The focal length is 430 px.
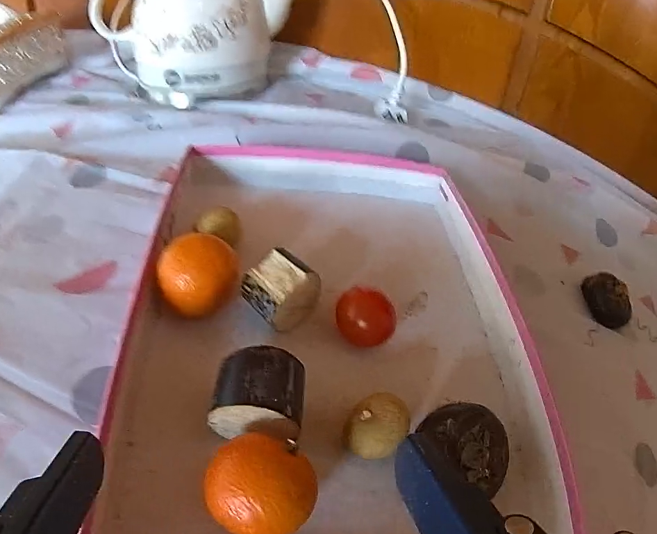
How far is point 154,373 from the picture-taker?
0.177 m

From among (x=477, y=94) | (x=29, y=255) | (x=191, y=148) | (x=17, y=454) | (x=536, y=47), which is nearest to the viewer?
(x=17, y=454)

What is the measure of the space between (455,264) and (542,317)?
7.2 cm

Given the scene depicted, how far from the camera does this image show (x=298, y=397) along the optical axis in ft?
0.500

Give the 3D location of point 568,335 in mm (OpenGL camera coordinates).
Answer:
(167, -40, -258)

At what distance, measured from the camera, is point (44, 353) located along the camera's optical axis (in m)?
0.173

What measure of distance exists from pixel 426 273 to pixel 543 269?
118 millimetres

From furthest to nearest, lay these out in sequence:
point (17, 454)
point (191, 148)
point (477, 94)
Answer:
1. point (477, 94)
2. point (191, 148)
3. point (17, 454)

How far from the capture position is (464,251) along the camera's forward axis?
26.9 cm

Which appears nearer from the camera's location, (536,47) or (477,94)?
(536,47)

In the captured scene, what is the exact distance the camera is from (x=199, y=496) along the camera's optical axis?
14.1cm

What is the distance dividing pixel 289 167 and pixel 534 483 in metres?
0.245

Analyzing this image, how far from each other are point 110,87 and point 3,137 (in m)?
0.142

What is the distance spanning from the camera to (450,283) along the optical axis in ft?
0.840

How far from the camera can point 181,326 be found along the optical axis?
198 mm

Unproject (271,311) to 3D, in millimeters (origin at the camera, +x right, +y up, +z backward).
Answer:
(-25, -20, -190)

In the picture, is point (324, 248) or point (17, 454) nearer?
point (17, 454)

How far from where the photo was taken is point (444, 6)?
1.387ft

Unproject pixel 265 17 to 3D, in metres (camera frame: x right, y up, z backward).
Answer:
(-0.052, 0.263, -0.389)

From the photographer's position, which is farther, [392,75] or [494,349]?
[392,75]

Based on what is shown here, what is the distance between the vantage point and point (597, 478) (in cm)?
18.1

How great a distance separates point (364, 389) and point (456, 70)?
43.2 cm

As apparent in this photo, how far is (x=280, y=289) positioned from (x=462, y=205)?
0.495 feet
